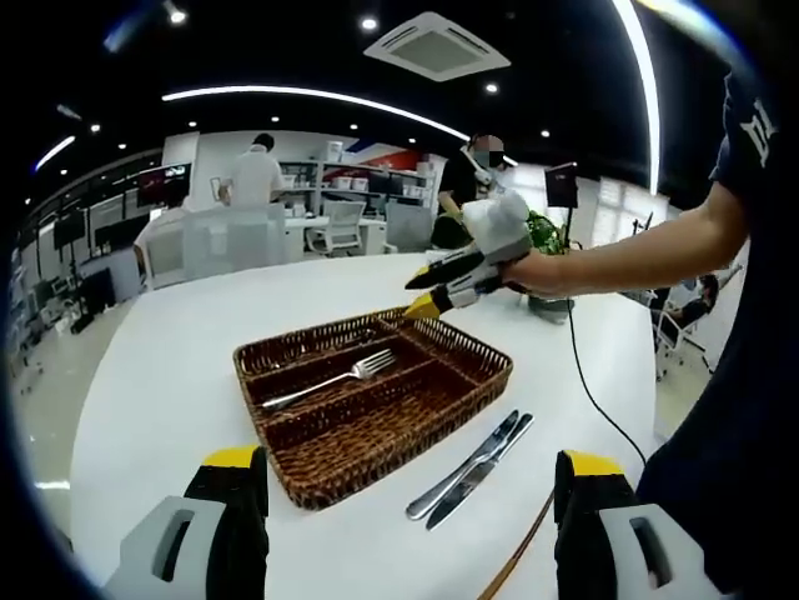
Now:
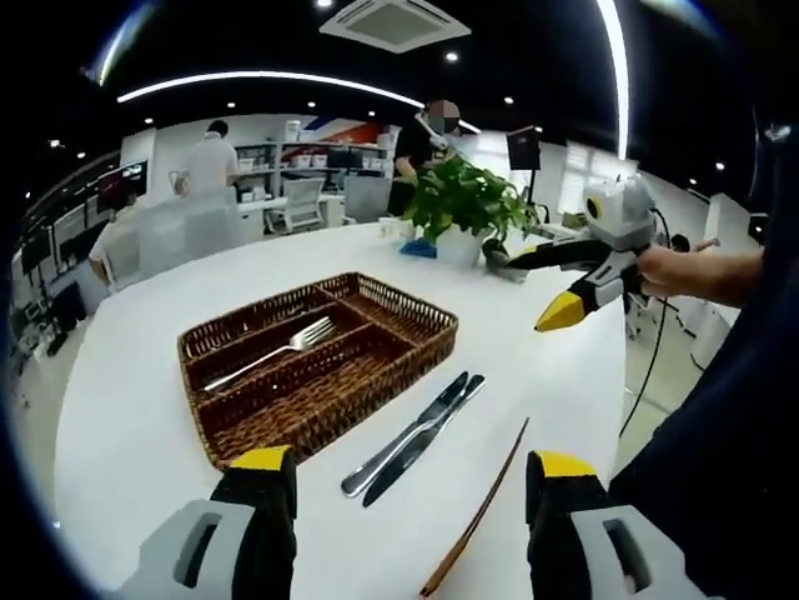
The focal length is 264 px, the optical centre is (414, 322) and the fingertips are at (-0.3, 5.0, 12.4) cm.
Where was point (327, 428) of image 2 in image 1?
[396, 456]
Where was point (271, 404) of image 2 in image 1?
[335, 428]
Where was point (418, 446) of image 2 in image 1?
[476, 476]
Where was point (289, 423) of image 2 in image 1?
[355, 448]
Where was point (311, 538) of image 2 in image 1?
[372, 554]
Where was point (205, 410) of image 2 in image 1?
[271, 430]
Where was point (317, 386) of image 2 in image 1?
[382, 416]
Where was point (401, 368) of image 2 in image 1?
[464, 404]
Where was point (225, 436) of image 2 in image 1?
[286, 456]
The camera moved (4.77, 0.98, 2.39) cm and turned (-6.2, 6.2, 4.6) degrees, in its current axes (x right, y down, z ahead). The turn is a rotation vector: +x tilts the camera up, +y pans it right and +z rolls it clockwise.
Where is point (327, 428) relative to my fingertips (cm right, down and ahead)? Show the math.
Same point in image 1: (396, 456)
Lens distortion: too large to triangulate
Depth by eye ≈ 22.5 cm
Right of the camera ≈ -8.1 cm
Down from the camera ≈ 9.9 cm
Offset = (right, down, depth) - fingertips = (-8.1, 9.9, 22.5) - (-0.3, 5.0, 12.4) = (-7.8, 4.9, 10.1) cm
Between the fingers? no
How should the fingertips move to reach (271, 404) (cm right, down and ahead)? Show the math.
Same point in image 1: (335, 428)
Lens distortion: too large to triangulate
Depth by eye ≈ 25.5 cm
Right of the camera ≈ -16.0 cm
Down from the camera ≈ 9.1 cm
Offset = (right, down, depth) - fingertips = (-16.0, 9.1, 25.5) - (-0.3, 5.0, 12.4) = (-15.7, 4.1, 13.1) cm
Between the fingers? no
